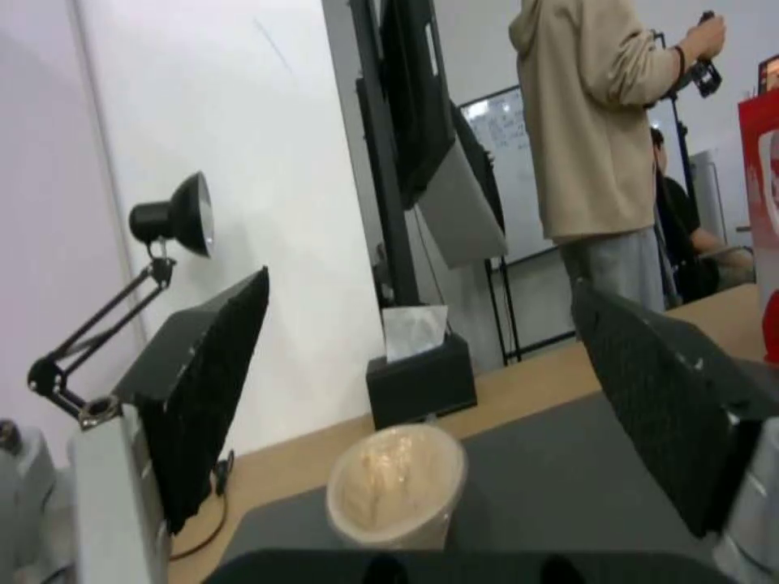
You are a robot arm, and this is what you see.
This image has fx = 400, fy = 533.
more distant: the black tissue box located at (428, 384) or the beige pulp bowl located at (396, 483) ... black tissue box
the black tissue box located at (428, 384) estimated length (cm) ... 19.2
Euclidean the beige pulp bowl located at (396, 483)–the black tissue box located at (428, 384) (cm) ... 25.8
